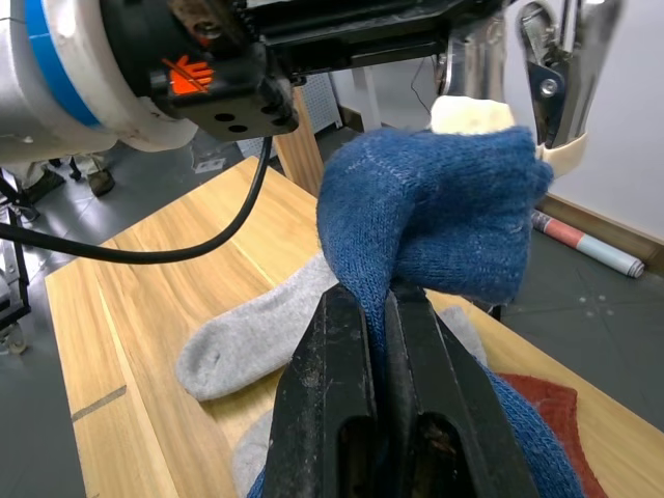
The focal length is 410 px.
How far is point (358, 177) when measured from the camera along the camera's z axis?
9.6cm

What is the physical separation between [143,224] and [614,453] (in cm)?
53.1

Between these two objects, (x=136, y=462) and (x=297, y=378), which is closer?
(x=297, y=378)

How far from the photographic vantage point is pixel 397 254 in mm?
95

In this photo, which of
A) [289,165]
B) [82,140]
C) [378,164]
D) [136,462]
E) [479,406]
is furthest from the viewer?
[289,165]

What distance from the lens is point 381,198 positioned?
0.09 meters

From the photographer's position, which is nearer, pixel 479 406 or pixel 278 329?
pixel 479 406

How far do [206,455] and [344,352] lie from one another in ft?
0.89

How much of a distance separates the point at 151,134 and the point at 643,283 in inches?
48.14

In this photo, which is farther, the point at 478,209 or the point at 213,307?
the point at 213,307

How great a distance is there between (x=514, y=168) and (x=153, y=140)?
0.364 feet

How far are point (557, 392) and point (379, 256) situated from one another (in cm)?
23.7

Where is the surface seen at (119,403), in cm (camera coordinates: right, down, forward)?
(-18.0, 13.3, 33.9)

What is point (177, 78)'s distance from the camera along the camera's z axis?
112 mm

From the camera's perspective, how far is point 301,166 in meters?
0.51

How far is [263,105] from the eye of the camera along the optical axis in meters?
0.11

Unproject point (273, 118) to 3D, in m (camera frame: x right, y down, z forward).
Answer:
(-0.018, -0.040, 0.125)

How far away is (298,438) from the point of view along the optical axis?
58 mm

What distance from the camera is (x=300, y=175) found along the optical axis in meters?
0.51

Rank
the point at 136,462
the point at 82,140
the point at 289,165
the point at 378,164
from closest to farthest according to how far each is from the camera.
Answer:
the point at 378,164 → the point at 82,140 → the point at 136,462 → the point at 289,165

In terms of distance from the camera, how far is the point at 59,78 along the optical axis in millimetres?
113

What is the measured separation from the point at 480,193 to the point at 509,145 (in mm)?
14

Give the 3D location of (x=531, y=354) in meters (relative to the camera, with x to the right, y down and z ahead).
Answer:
(0.140, 0.076, 0.282)
